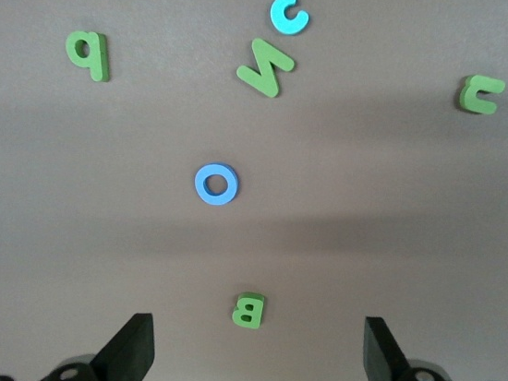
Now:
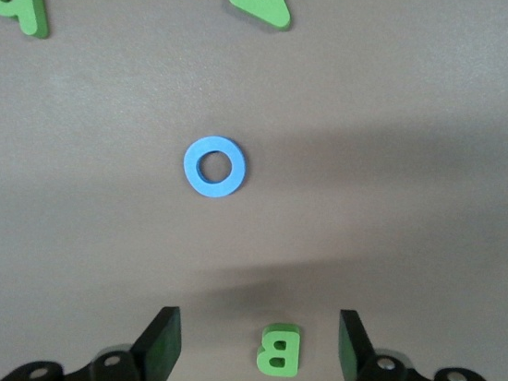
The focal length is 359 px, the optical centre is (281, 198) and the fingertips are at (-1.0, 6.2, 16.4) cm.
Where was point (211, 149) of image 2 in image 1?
[215, 173]
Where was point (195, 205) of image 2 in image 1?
[200, 207]
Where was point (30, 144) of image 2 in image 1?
[84, 152]
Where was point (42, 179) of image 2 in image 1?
[89, 179]
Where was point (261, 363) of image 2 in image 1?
[235, 317]
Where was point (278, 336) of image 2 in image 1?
[248, 301]
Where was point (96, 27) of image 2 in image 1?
[142, 78]
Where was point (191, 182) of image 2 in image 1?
[199, 192]
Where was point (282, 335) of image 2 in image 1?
[251, 301]
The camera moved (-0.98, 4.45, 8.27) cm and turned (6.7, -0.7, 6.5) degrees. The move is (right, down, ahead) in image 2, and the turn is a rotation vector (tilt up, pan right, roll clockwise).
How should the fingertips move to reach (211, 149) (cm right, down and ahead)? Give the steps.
In image 1: (215, 173)
Lens distortion: small
With the camera's turn undone = (215, 173) rotated by (-6.7, 0.7, -6.5) degrees = (220, 222)
Disparity in y = 222 − 149 = 73 px
Pixels from centre = 222 − 198 = 24 px
Depth = (focal length × move down − pixels from centre × move ahead) / disparity = (359 × 4.45 − 24 × 8.27) / 73 = (1597.55 − 198.48) / 73 = 1399.07 / 73 = 19.2 cm
Right of the camera = (x − centre x) × depth / focal length = (211 − 281) × 19.2 / 359 = -3.7 cm
Down from the camera = (y − centre y) × depth / focal length = (149 − 198) × 19.2 / 359 = -2.6 cm
Offset = (right, down, depth) − fingertips = (-3.7, -2.6, 19.2) − (-1.0, 6.2, 16.4) = (-2.7, -8.8, 2.8) cm
Between the fingers? no
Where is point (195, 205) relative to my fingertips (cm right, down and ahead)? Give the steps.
In image 1: (200, 207)
Lens distortion: small
With the camera's turn undone = (200, 207) rotated by (-6.7, 0.7, -6.5) degrees = (208, 258)
Disparity in y = 258 − 205 = 53 px
Pixels from centre = 258 − 198 = 60 px
Depth = (focal length × move down − pixels from centre × move ahead) / disparity = (359 × 4.45 − 60 × 8.27) / 53 = (1597.55 − 496.2) / 53 = 1101.35 / 53 = 20.8 cm
Right of the camera = (x − centre x) × depth / focal length = (195 − 281) × 20.8 / 359 = -5.0 cm
Down from the camera = (y − centre y) × depth / focal length = (205 − 198) × 20.8 / 359 = 0.4 cm
Offset = (right, down, depth) − fingertips = (-5.0, 0.4, 20.8) − (-1.0, 6.2, 16.4) = (-4.0, -5.8, 4.4) cm
Between the fingers? no
